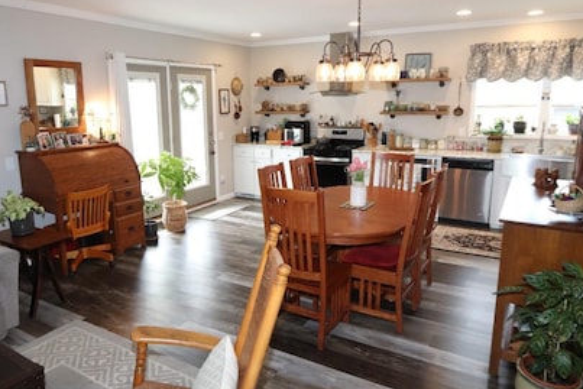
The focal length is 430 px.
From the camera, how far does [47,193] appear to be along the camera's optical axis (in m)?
3.72

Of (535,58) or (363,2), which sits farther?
(535,58)

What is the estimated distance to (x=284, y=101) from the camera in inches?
276

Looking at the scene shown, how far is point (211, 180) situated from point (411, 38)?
3.52 metres

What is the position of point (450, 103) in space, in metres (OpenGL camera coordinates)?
(2.13, 1.24, -5.86)

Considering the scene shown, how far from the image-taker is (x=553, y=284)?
2114 mm

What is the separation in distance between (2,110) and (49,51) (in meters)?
0.77

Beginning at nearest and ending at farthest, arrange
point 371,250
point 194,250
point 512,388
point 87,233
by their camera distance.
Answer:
point 512,388 → point 371,250 → point 87,233 → point 194,250

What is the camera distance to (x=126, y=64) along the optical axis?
15.8ft

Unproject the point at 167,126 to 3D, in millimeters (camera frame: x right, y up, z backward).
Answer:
(-1668, 914, -5555)

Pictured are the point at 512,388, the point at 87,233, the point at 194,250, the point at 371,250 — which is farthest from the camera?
the point at 194,250

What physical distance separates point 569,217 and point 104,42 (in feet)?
15.0

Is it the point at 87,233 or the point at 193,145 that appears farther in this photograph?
the point at 193,145

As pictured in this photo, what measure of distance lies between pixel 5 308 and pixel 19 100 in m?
2.08

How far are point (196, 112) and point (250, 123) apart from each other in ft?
4.44

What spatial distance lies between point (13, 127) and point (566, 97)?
6175mm

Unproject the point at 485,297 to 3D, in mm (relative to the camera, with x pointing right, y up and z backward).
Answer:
(1521, -804, -3518)

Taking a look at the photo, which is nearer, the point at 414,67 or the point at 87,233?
the point at 87,233

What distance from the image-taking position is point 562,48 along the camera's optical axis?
5.14 meters

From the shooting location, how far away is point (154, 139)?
5432mm

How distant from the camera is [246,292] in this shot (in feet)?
11.6

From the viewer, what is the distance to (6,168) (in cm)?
382

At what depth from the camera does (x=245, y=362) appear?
1.45 metres
